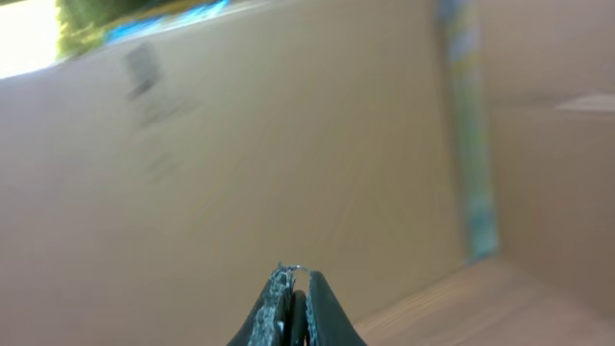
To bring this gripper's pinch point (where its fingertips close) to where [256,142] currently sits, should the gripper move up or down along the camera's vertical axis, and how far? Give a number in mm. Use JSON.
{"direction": "up", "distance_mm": 91}

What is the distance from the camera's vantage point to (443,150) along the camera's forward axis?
71.6cm

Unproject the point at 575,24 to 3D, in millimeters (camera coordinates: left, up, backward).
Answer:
(-430, 234, -491)

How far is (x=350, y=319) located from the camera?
749 mm

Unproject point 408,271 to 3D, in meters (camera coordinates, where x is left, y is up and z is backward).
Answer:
(-0.264, -0.253, -0.786)

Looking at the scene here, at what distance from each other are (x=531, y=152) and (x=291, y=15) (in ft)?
1.84

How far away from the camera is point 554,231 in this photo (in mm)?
669

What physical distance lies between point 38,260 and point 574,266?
1.07 metres

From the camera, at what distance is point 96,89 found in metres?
0.52

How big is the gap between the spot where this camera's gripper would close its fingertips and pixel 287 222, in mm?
581

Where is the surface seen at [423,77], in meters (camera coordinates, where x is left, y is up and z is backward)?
(-0.250, 0.198, -0.654)

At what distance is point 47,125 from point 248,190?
1.168ft

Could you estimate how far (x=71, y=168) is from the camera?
21.39 inches

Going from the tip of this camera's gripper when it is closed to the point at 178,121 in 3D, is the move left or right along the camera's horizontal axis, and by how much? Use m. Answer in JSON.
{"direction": "left", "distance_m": 0.230}

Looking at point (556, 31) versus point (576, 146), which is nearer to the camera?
point (556, 31)

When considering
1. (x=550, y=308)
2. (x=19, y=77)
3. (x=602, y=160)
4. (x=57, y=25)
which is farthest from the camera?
(x=57, y=25)

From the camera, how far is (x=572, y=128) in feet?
1.82

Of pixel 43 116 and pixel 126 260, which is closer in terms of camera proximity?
pixel 43 116

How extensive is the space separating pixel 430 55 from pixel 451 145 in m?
0.21

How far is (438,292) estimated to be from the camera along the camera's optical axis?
737mm

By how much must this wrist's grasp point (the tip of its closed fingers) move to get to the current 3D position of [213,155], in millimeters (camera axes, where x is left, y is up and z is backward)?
(174, 66, -502)

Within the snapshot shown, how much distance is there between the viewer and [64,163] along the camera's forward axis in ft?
1.77

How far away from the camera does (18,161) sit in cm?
52.0

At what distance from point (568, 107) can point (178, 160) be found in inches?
28.00

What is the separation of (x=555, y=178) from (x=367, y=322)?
1.657ft

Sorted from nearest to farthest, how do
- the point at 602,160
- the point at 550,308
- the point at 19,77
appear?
the point at 19,77
the point at 602,160
the point at 550,308
